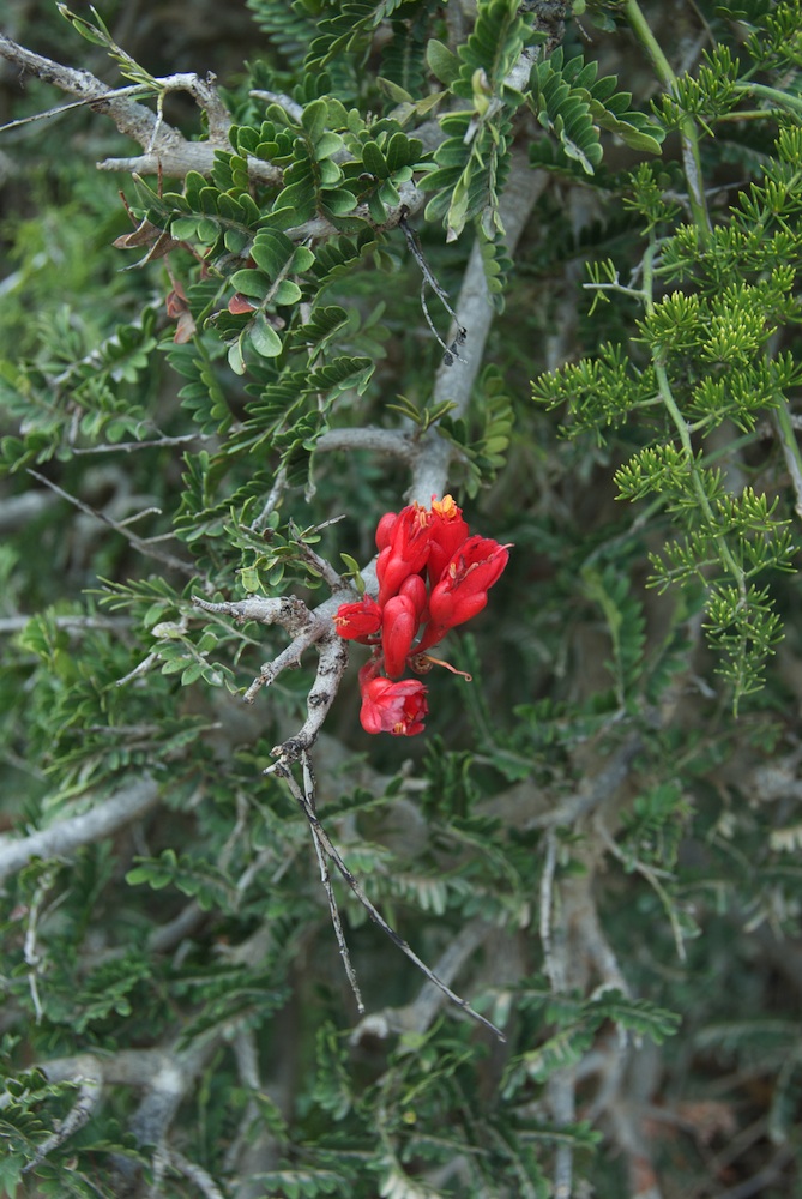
How far does the red flower seen at 463,586 extend at its longest?
Estimated 1.0 inches.
Tell me how wide the red flower seen at 463,586 is.
0.4 inches or so.
how long the thin dry stick seen at 368,905 in real life
2.5 inches end to end.
The red flower cluster seen at 416,606 length?
Around 1.8 inches, longest side.
